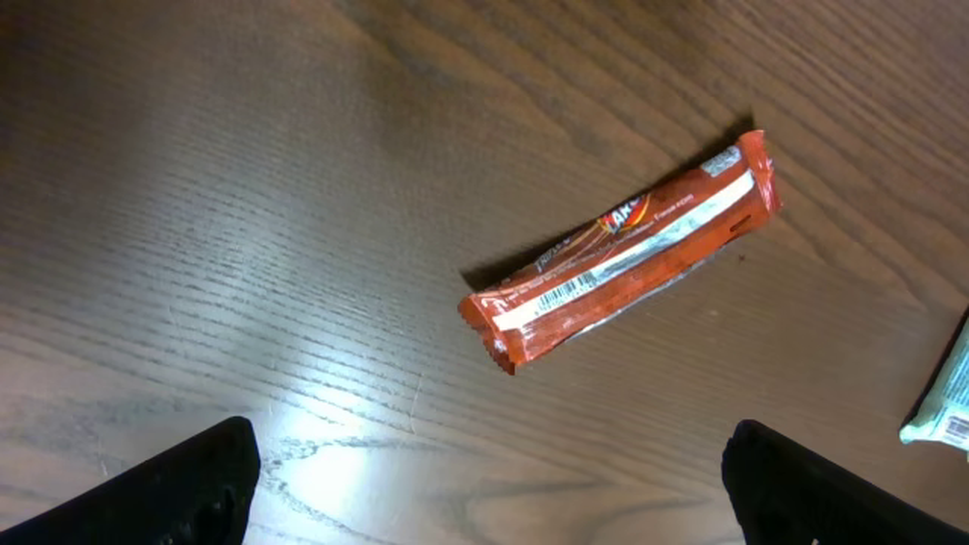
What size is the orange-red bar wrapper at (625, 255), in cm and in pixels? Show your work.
Physical span ≈ 17.2 cm
Opposite edges: (483, 337), (773, 170)
Apparent span = √((773 - 483)² + (337 - 170)²) = 335 px
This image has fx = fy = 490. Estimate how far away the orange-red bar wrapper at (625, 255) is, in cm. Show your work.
Distance from the camera = focal length · physical span / apparent span = 490 · 17.2 / 335 = 25.2 cm
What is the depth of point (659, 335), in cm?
29.0
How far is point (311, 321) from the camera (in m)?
0.24
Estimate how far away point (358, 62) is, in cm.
21.1
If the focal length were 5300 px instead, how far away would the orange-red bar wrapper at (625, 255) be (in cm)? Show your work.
Distance from the camera = focal length · physical span / apparent span = 5300 · 17.2 / 335 = 272.1 cm
